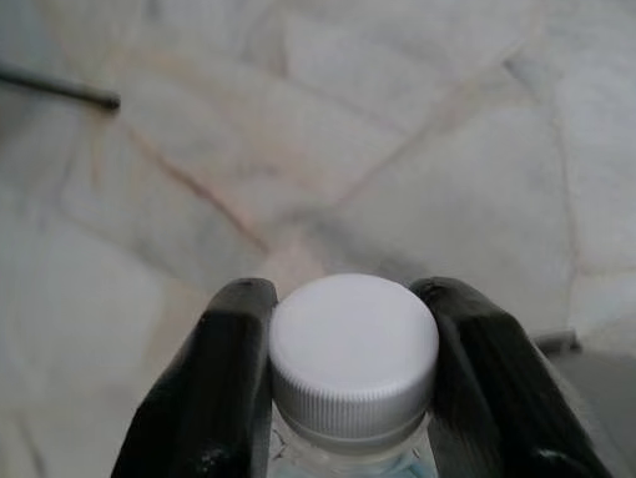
Straight-line distance, the surface at (590, 273) to the surface at (501, 19)?
a: 756 millimeters b: 344 millimeters c: 232 millimeters d: 510 millimeters

b

400 millimeters: is the surface at (590, 273) farther than that from the camera?
a: No b: Yes

b

What's the camera depth reading for the surface at (181, 222)?
a: 738 millimeters b: 1384 millimeters

a

ok so the surface at (414, 360) and the surface at (546, 33), which one is further away from the camera in this shot
a: the surface at (546, 33) b: the surface at (414, 360)

a

Work out how much farther the surface at (132, 250) lies from the camera than the surface at (413, 350) does.
a: 1186 millimeters b: 399 millimeters c: 688 millimeters

c

Now find how far the surface at (181, 222) is from the surface at (413, 350).
a: 404 millimeters b: 235 millimeters c: 695 millimeters

c

What's the depth of the surface at (501, 19) in this frame?
a: 332 millimeters b: 675 millimeters c: 1373 millimeters

b

